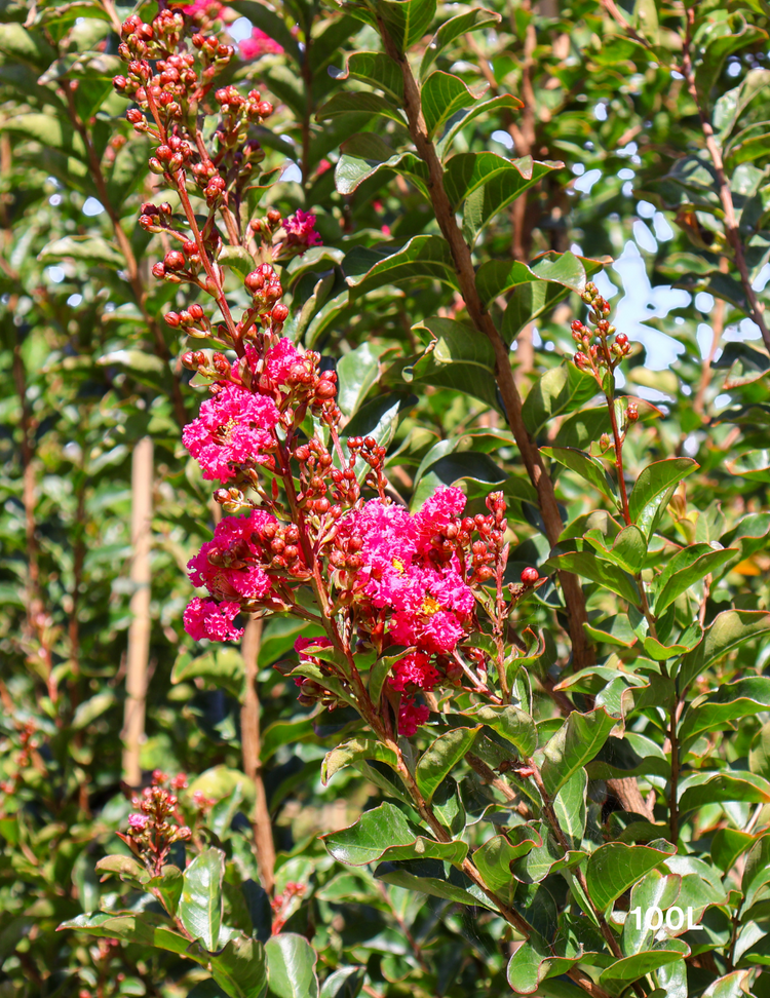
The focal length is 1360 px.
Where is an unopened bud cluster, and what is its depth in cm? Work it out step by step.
Position in the image: (156, 821)
Edge pixels: (148, 868), (164, 773)
Size in the image = √((164 − 148)² + (868 − 773)²) = 96 px
True size ≈ 5.4 cm
Depth = focal length × true size ÷ size in the image = 1360 × 5.4 ÷ 96 = 76.5 cm
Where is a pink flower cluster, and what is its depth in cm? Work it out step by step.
Position in the image: (410, 589)
Edge pixels: (401, 507), (422, 723)
Size in the image = √((422 − 401)² + (723 − 507)²) = 217 px
True size ≈ 10.2 cm
Depth = focal length × true size ÷ size in the image = 1360 × 10.2 ÷ 217 = 63.9 cm
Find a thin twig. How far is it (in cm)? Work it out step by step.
Position in the image: (497, 344)
Edge pixels: (384, 26), (589, 662)
Size in the image = √((589 − 384)² + (662 − 26)²) = 668 px
True size ≈ 37.2 cm
Depth = focal length × true size ÷ size in the image = 1360 × 37.2 ÷ 668 = 75.7 cm
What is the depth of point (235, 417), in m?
0.620
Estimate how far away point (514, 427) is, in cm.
76.4
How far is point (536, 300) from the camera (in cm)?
76.5
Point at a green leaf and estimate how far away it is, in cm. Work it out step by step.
Position in the image: (136, 931)
Edge pixels: (63, 922), (207, 956)
Size in the image = √((207 − 63)² + (956 − 922)²) = 148 px
True size ≈ 7.8 cm
Depth = focal length × true size ÷ size in the image = 1360 × 7.8 ÷ 148 = 71.7 cm
